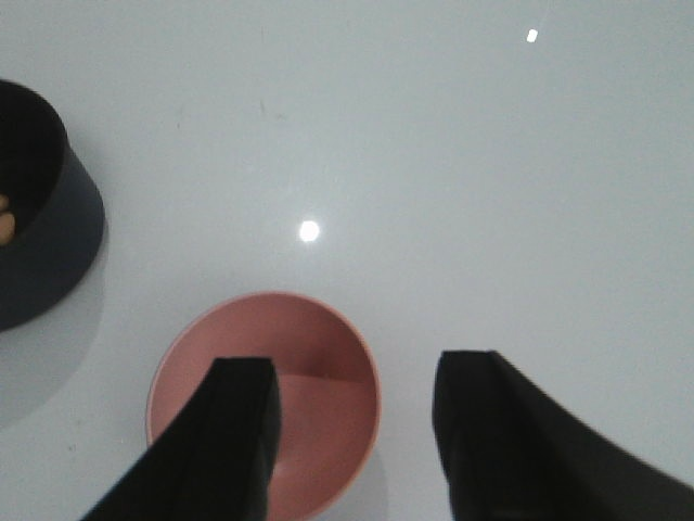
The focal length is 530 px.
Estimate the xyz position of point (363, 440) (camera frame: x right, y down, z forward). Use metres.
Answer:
(0.011, 0.111, 0.310)

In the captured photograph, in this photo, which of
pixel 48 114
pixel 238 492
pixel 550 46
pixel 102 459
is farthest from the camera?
pixel 550 46

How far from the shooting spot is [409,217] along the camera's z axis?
441 millimetres

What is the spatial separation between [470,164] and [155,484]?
43.1 centimetres

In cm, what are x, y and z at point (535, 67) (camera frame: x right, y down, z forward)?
(18.7, -17.6, 52.6)

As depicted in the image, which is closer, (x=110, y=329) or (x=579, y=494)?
(x=579, y=494)

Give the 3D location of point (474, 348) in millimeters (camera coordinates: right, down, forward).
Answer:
(94, 73, 387)

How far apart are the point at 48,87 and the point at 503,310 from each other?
0.463 metres

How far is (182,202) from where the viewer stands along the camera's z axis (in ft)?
1.469

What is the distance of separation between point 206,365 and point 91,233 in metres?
0.152

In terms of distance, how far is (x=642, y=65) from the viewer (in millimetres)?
525

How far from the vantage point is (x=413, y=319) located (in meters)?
0.396

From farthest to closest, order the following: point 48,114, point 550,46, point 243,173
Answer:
point 550,46
point 243,173
point 48,114

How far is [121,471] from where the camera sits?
34.5 cm

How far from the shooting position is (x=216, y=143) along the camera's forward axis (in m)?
0.480

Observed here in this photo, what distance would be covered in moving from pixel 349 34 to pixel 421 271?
0.912ft

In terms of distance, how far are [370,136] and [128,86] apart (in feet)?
0.781

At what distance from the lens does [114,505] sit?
0.070 metres

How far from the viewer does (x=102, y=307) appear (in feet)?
1.314

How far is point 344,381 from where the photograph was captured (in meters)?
0.350

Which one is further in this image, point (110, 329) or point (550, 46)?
point (550, 46)

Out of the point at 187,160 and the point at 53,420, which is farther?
the point at 187,160

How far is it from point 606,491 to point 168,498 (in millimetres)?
58
